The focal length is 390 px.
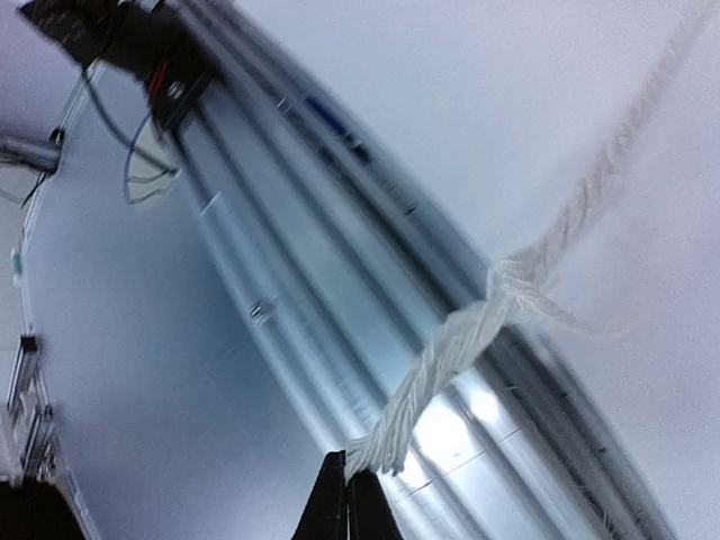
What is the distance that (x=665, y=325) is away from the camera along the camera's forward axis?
0.404 ft

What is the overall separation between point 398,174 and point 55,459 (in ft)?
1.986

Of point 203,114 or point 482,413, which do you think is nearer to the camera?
point 482,413

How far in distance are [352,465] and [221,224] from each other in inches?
7.38

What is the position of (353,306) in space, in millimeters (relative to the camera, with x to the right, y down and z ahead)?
(1, 17, 185)

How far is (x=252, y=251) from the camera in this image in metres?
0.218

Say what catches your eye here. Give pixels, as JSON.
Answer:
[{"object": "white twisted cord", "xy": [450, 349]}]

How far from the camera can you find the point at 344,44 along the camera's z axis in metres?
0.215

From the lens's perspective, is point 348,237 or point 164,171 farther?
point 164,171

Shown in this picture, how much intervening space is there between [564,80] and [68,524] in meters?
0.978

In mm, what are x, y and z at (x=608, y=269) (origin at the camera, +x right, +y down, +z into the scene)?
(107, -1, 138)

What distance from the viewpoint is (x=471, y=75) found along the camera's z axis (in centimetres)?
17.4

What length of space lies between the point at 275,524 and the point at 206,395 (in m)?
0.096

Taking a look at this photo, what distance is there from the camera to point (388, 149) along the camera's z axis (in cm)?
19.4

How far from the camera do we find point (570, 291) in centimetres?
14.6

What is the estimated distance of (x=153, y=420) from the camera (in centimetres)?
26.9

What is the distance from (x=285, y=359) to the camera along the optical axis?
20.0cm

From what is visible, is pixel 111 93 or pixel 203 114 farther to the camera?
pixel 111 93
